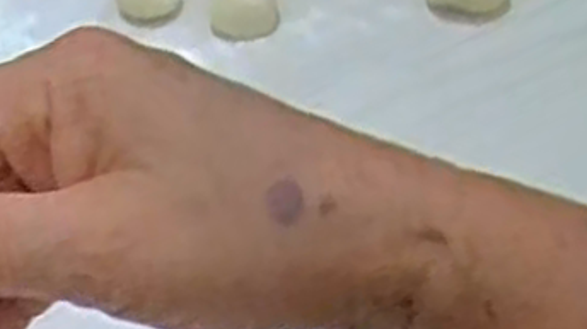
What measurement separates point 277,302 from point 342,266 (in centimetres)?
1.6

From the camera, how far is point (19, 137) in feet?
0.86

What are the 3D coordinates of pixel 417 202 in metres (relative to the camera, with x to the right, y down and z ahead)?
(0.026, 0.008, 0.257)

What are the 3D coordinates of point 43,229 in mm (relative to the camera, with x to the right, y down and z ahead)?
(-52, 13, 253)

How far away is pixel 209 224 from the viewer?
24.8 centimetres

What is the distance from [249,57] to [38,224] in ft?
0.77

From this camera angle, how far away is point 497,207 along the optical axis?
0.864ft

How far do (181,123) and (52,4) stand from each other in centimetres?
26.0

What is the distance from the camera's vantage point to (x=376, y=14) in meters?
0.48

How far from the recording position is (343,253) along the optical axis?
0.820ft

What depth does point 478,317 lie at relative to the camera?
25.4cm

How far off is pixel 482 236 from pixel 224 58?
237 millimetres

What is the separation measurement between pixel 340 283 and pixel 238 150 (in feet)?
0.11

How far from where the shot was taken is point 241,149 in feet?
0.82

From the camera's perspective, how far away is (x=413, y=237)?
9.97 inches

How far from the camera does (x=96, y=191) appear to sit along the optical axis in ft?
0.83

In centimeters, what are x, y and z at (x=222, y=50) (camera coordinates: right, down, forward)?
(-2.8, -4.5, 47.8)
